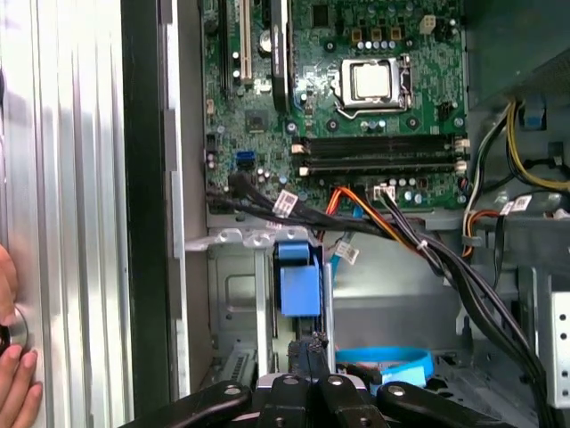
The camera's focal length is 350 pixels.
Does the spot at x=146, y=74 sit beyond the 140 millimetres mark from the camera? yes
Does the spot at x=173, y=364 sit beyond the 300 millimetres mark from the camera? no
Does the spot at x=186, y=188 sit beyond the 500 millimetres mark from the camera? no
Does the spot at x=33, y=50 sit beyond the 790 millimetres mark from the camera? no
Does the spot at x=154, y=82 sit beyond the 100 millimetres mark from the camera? yes
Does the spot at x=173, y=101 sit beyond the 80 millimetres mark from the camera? yes
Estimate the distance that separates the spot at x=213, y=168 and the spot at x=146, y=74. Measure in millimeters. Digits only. 154
